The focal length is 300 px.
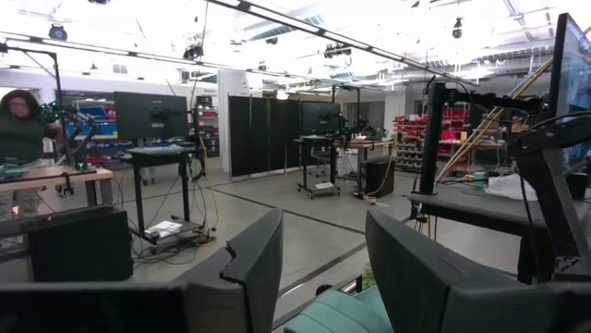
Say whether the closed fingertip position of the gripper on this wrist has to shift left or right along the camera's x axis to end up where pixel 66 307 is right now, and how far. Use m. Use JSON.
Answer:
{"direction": "left", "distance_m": 0.038}

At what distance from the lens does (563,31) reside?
633mm

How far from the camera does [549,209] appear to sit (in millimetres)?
543

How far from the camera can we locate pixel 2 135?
7.451 feet

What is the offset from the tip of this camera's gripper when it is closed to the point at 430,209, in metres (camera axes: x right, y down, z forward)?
(0.435, 0.116, 0.891)

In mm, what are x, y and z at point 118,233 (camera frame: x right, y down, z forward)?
(-1480, 529, 2448)

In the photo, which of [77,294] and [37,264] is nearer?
[77,294]

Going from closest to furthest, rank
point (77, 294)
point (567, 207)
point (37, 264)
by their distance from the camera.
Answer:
point (77, 294), point (567, 207), point (37, 264)

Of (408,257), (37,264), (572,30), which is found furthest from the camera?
(37,264)

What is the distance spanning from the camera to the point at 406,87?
5249mm

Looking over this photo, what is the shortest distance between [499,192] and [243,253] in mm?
1183

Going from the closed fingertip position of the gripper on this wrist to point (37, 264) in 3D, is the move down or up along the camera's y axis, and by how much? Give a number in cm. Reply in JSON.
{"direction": "down", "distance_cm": 67.5}

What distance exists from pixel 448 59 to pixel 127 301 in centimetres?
566.6

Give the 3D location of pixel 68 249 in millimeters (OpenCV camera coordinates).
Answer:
(-1746, 608, 2253)

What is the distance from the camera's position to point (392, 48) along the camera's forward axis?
4.923 metres

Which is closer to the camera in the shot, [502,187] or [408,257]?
[408,257]

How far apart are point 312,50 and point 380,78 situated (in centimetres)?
132.6

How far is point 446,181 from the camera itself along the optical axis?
48.41 inches

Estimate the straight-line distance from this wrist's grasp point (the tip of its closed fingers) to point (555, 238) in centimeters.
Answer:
63.6

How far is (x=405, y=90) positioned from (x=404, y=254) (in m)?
5.692

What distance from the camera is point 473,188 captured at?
1.129m

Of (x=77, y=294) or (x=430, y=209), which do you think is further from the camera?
(x=430, y=209)

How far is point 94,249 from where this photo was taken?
2353 millimetres

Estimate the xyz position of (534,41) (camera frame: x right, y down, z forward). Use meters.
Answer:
(3.552, -1.924, 4.451)

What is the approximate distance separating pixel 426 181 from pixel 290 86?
4.841 metres

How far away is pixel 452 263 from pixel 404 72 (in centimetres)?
574.4

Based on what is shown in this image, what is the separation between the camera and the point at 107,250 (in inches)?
94.74
